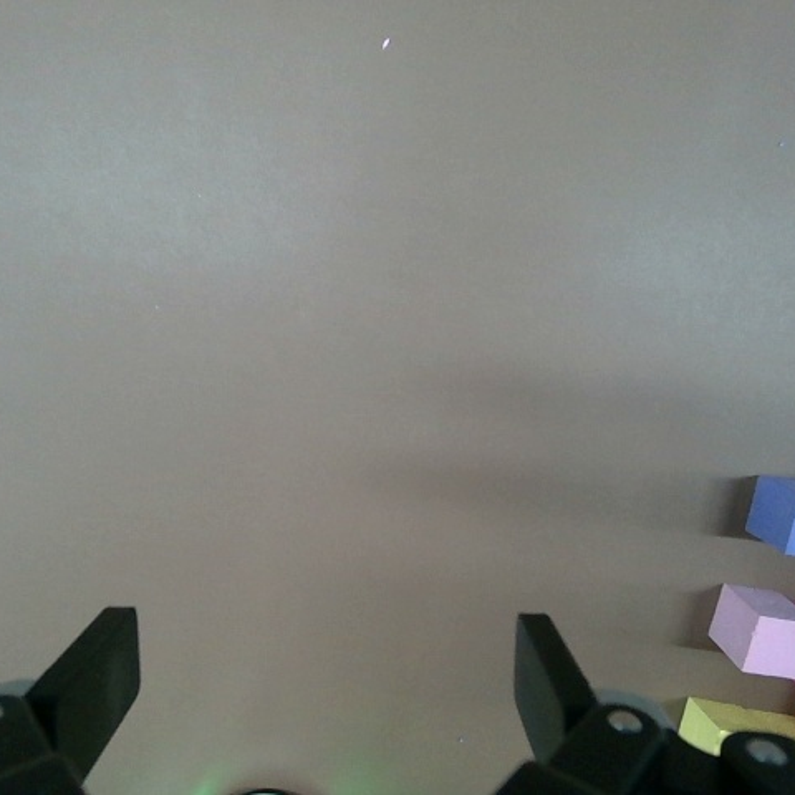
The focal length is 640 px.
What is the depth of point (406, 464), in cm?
62.1
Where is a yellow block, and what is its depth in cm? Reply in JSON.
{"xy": [706, 721], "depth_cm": 64.2}
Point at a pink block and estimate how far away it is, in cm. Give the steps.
Location: (762, 630)
Endpoints: (751, 673), (775, 592)
Apparent size = √((775 − 751)² + (673 − 592)²) = 84 px
Real size ≈ 8.5 cm
Depth = focal length × real size / apparent size = 640 × 8.5 / 84 = 64.8 cm
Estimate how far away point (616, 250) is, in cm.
58.3
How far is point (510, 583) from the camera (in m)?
0.65
